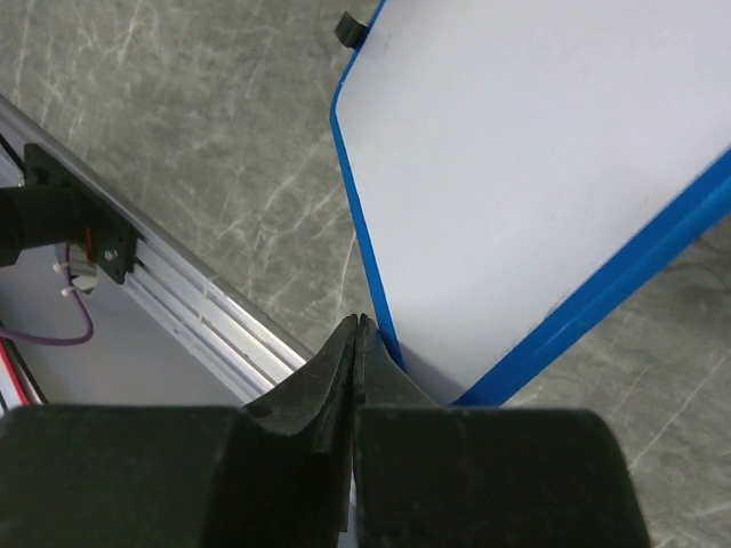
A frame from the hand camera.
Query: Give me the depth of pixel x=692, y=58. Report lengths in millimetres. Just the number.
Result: 80
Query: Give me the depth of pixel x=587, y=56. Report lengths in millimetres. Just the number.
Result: 103
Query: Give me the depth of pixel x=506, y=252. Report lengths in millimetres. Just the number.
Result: 107
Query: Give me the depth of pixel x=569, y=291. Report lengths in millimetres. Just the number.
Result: 88
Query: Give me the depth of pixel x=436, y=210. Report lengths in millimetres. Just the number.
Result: 136
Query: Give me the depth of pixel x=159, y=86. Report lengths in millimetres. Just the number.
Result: 368
